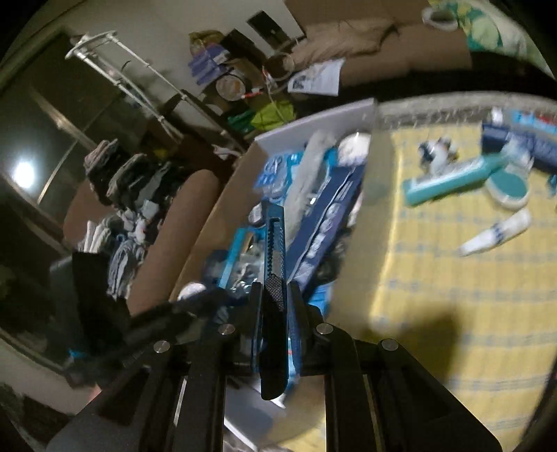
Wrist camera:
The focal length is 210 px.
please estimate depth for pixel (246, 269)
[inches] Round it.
11 in
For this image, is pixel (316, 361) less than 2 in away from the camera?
no
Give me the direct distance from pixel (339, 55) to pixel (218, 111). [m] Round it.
1.21 m
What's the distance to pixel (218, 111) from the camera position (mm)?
1577 mm
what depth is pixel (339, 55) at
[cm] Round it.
66 cm
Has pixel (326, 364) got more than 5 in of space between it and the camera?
no
